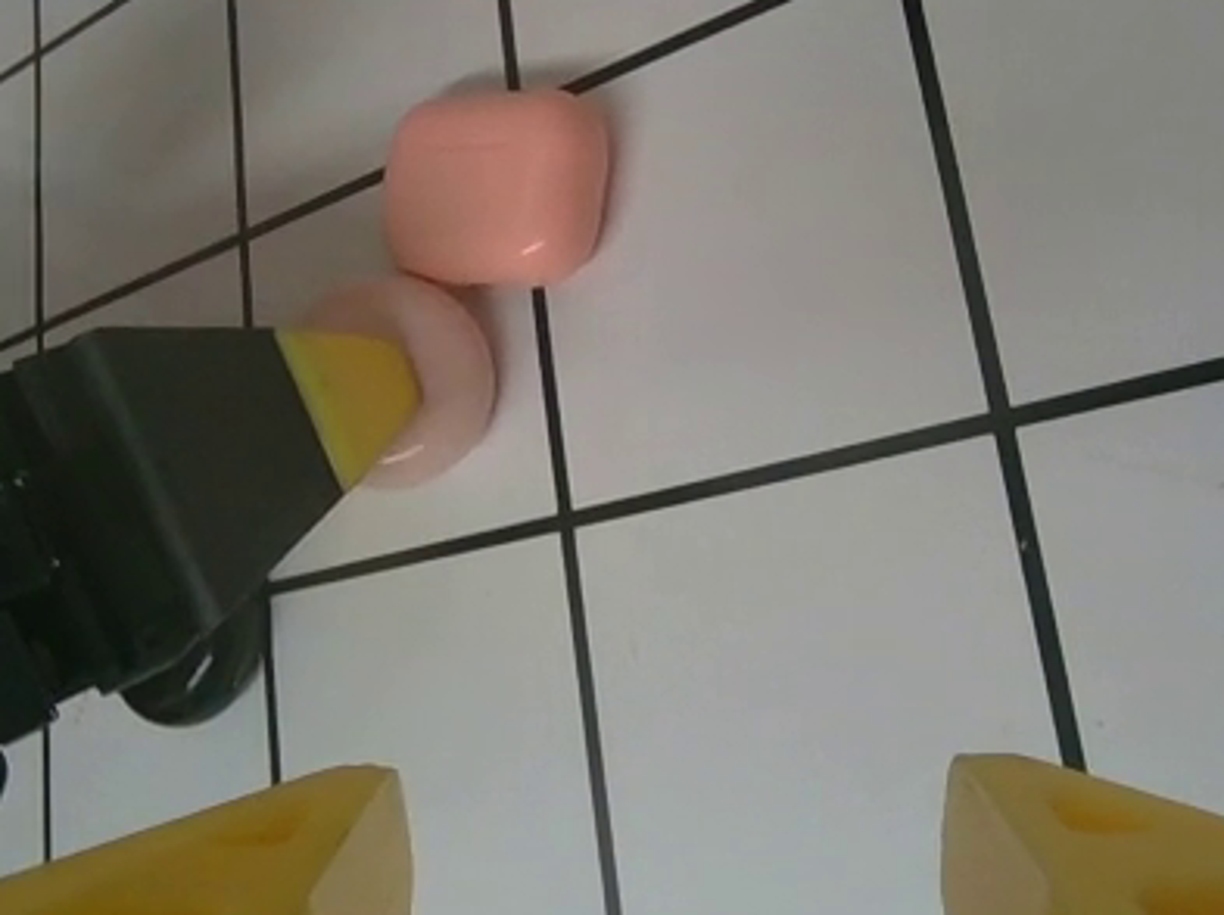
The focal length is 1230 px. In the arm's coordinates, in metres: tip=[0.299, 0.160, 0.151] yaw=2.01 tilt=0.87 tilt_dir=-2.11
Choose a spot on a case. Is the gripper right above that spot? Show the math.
Case: pixel (496, 178)
Where the gripper would land: (1123, 721)
Offset right in the picture ≈ -0.116 m
Offset up in the picture ≈ 0.115 m
Picture right, in the arm's axes = (cos(yaw), sin(yaw)) = (cos(2.01), sin(2.01)) = (-0.425, 0.905)
Picture up, in the arm's axes = (-sin(yaw), cos(yaw)) = (-0.905, -0.425)
Move = offset right * picture right + offset up * picture up = -0.116 * (-0.425, 0.905) + 0.115 * (-0.905, -0.425) = (-0.055, -0.154) m
New position = tip + move = (0.299, 0.160) + (-0.055, -0.154) = (0.244, 0.006) m
Length of the move = sqrt((-0.055)^2 + (-0.154)^2) = 0.164 m
Lined up (within 0.02 m)? 0.164 >= 0.02, so no
